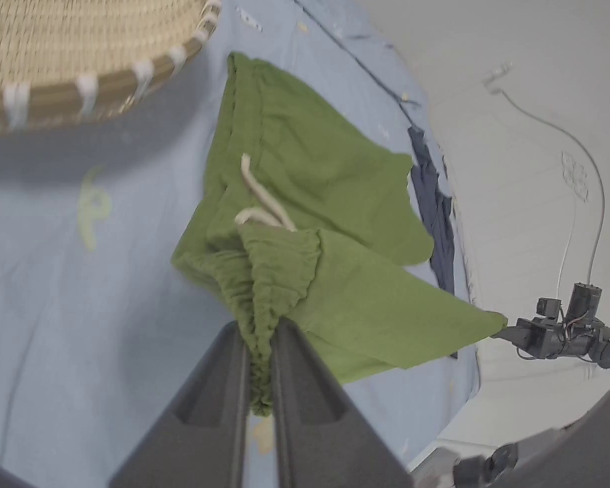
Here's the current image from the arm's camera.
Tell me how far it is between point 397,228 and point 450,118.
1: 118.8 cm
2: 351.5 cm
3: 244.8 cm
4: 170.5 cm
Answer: 1
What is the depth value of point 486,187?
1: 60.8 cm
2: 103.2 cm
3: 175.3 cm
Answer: 2
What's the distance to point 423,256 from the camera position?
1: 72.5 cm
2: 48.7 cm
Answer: 2
